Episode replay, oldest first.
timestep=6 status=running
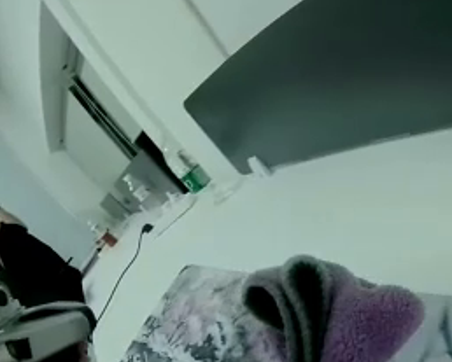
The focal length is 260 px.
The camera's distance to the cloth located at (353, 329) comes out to 7.3cm.
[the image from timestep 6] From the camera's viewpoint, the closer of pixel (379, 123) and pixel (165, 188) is pixel (379, 123).
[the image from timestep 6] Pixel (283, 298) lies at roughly 8.9cm from the camera.
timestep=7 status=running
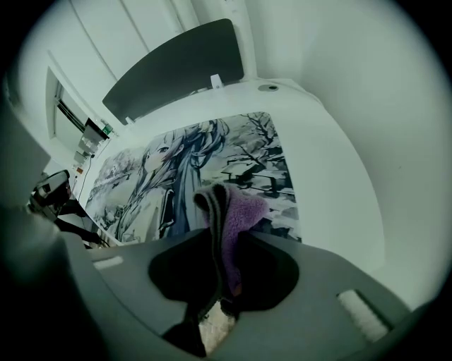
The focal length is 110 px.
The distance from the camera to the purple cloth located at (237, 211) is 9.2cm.
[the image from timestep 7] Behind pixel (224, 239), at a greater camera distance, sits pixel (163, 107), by 35.9cm.
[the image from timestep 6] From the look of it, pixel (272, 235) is 41.6cm from the camera.
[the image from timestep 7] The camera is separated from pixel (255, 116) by 21.2cm.
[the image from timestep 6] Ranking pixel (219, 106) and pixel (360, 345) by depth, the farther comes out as pixel (219, 106).
